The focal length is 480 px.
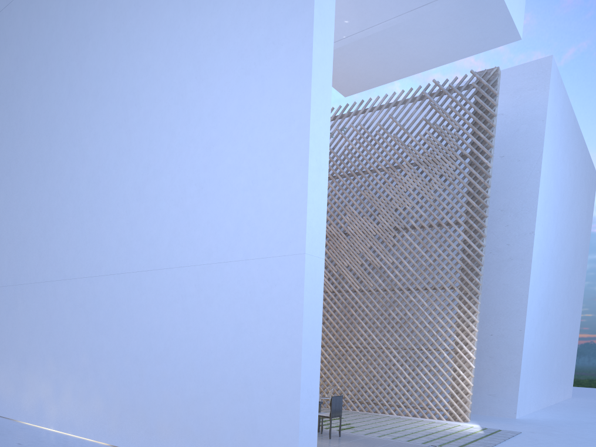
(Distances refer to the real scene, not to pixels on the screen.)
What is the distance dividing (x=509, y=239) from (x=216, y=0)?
4976mm

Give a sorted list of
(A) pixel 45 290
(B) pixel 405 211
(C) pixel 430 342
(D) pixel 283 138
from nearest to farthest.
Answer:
1. (D) pixel 283 138
2. (A) pixel 45 290
3. (C) pixel 430 342
4. (B) pixel 405 211

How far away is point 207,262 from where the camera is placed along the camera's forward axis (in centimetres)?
331

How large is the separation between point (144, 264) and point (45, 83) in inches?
82.6

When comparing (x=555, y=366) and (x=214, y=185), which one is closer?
(x=214, y=185)

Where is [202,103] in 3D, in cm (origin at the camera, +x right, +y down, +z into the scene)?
(-60, -70, 357)

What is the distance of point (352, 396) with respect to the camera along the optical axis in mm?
6527

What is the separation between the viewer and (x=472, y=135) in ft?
22.0

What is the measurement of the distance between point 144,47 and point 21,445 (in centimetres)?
309

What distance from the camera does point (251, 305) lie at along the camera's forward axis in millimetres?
3007

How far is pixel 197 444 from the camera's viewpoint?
3.07 m

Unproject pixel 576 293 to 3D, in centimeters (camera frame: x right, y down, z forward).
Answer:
(555, 131, 985)

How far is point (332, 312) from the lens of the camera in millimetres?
6998

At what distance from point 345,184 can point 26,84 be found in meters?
3.85

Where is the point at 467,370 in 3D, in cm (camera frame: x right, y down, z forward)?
(213, 172, 584)

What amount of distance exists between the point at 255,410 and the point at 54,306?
8.44ft

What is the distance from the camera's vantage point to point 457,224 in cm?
651

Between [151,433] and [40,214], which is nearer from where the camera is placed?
[151,433]

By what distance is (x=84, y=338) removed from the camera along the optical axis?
13.4ft

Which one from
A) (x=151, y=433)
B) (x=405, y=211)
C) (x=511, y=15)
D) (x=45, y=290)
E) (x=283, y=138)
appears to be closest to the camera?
(x=283, y=138)

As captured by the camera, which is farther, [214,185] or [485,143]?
[485,143]

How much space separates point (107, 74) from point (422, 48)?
10.7 ft

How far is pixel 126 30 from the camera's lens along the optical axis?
421 cm
